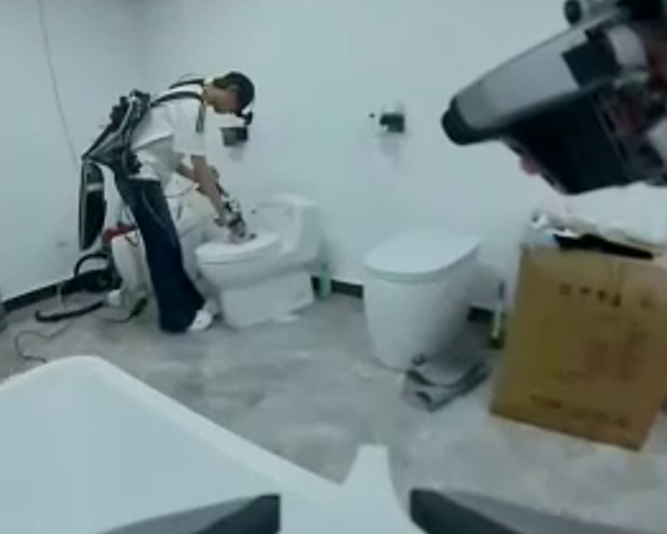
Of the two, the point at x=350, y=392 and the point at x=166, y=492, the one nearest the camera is the point at x=166, y=492.
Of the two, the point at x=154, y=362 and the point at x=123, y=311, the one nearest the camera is the point at x=154, y=362.
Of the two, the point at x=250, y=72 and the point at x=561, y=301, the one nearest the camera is the point at x=561, y=301.
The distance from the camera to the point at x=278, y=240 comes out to 7 feet.
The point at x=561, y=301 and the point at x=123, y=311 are 8 feet apart.
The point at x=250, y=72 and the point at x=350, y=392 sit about 7 feet from each other.
